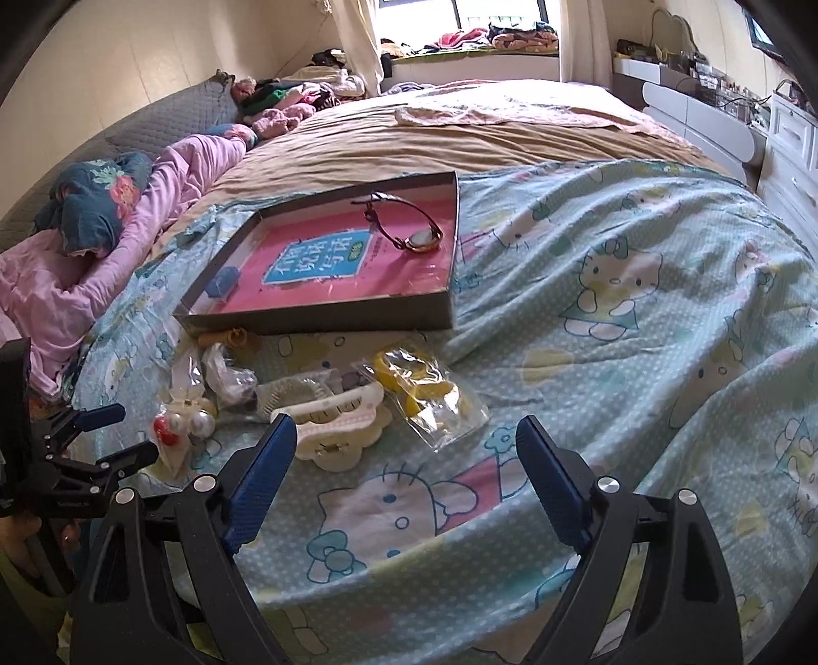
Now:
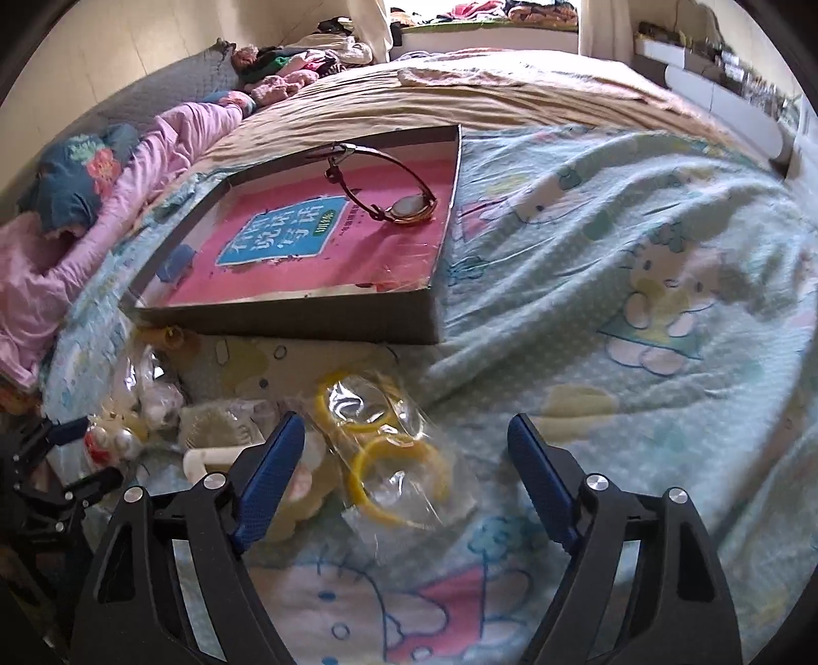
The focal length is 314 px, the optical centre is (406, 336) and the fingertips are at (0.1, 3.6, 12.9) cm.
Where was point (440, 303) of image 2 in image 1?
[453, 304]
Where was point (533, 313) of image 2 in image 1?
[513, 305]
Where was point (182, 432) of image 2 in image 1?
[260, 403]
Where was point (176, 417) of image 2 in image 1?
[252, 393]
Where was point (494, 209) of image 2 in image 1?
[484, 239]
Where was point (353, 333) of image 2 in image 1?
[392, 326]
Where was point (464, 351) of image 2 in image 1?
[470, 330]
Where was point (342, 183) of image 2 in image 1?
[377, 223]
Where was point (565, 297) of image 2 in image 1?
[534, 295]
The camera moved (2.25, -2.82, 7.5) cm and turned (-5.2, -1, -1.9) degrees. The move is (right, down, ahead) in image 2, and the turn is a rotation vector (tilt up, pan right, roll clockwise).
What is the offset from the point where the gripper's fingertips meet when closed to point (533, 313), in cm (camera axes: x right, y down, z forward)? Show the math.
Same point in image 1: (513, 305)
Lens distortion: small
Corrected for the turn = (513, 305) rotated by (5.2, 1, 1.9) degrees = (522, 279)
Shift in y = 279 - 313 = -34 px
Pixels from centre = 279 - 336 = -57 px
Depth = (focal length × move down - pixels from centre × move ahead) / shift = (314 × (-2.82) - (-57) × 7.5) / (-34) = (-885.48 - (-427.5)) / (-34) = -457.98 / (-34) = 13.5 cm
Right of the camera ≈ 5.8 cm
Down from the camera ≈ -1.1 cm
Offset = (right, down, depth) - fingertips = (5.8, -1.1, 13.5) - (0.1, 3.6, 12.9) = (5.7, -4.7, 0.6) cm
Between the fingers? no
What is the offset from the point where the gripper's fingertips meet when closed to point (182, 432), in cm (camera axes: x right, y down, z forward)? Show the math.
Same point in image 1: (260, 403)
Lens distortion: too large to triangulate
Depth by eye ≈ 14.1 cm
Right of the camera ≈ -12.9 cm
Down from the camera ≈ 5.5 cm
Offset = (right, down, depth) - fingertips = (-12.9, 5.5, 14.1) - (0.1, 3.6, 12.9) = (-13.0, 1.9, 1.2) cm
Between the fingers? no
